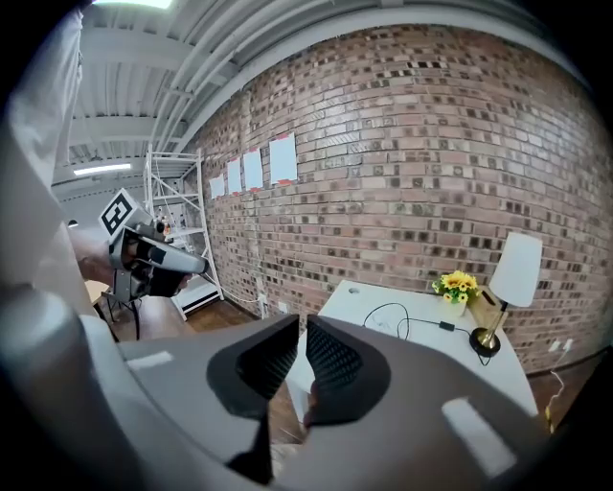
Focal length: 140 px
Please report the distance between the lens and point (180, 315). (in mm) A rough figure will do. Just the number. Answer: 1382
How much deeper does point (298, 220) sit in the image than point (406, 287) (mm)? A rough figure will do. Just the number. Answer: 241
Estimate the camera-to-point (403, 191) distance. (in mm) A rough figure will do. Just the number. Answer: 562
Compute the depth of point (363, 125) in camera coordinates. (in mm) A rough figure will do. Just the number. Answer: 564
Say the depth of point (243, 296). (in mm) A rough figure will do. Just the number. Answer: 1490
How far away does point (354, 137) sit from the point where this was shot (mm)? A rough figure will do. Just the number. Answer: 604
